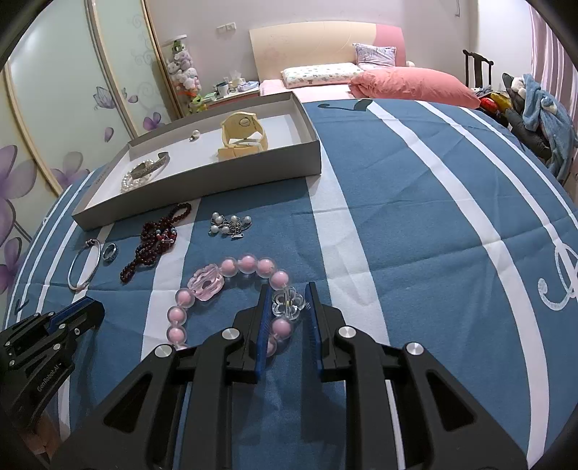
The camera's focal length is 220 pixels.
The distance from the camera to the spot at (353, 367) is 60 mm.
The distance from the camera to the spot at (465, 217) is 146 mm.
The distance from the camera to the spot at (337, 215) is 167 mm.
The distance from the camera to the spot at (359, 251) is 144 mm.
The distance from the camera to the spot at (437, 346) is 93 mm.
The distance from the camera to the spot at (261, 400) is 93 mm.
